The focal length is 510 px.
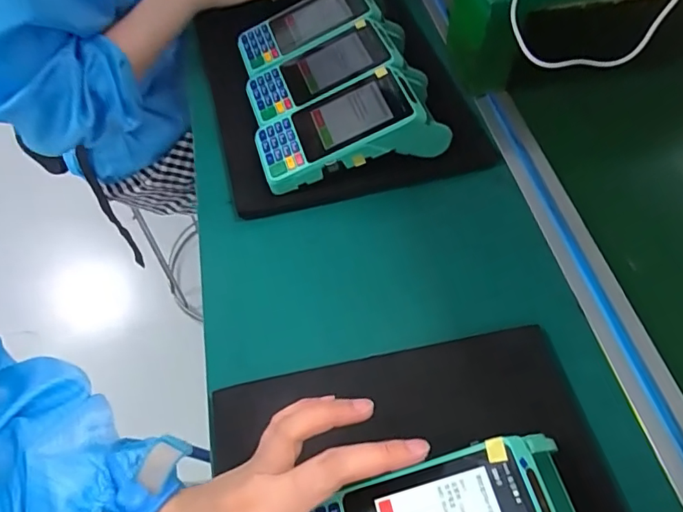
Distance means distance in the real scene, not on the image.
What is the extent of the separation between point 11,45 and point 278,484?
1.446 ft

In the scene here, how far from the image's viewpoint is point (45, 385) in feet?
1.099

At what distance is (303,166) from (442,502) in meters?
0.279

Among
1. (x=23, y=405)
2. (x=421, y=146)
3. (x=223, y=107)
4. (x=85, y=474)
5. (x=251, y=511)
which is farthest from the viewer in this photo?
(x=223, y=107)

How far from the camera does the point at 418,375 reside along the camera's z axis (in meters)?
0.374

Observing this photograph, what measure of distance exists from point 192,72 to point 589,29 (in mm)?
450

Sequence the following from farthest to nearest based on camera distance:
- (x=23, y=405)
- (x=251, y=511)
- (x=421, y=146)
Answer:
(x=421, y=146) → (x=23, y=405) → (x=251, y=511)

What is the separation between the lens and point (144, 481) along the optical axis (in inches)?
11.11

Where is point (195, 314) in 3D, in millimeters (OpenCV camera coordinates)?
(-360, 145, 1267)

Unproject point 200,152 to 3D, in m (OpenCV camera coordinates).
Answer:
(-0.199, -0.146, 0.720)

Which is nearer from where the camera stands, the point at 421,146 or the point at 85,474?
the point at 85,474

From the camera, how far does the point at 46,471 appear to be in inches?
10.72

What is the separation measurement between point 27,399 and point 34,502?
81 millimetres

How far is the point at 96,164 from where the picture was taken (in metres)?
0.687

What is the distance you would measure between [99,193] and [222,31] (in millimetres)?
314

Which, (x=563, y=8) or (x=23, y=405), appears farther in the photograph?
(x=563, y=8)

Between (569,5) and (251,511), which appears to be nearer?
(251,511)

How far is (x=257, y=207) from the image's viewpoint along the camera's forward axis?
1.489 feet

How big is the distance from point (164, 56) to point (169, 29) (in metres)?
0.034

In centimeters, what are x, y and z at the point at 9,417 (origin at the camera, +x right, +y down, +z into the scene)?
(-20.6, 10.0, 31.9)

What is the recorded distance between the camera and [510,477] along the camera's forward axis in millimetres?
279

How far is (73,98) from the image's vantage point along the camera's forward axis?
523 mm

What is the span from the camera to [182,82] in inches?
25.48
